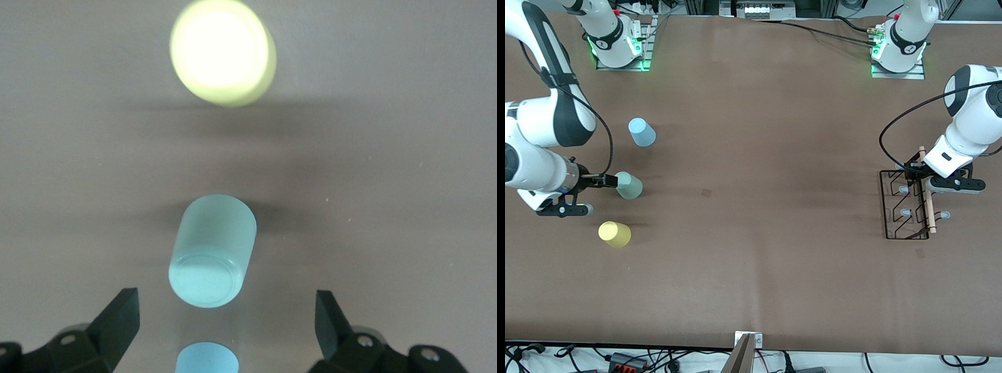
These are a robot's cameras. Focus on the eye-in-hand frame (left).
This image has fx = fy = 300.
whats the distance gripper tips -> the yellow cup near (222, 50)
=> about 0.14 meters
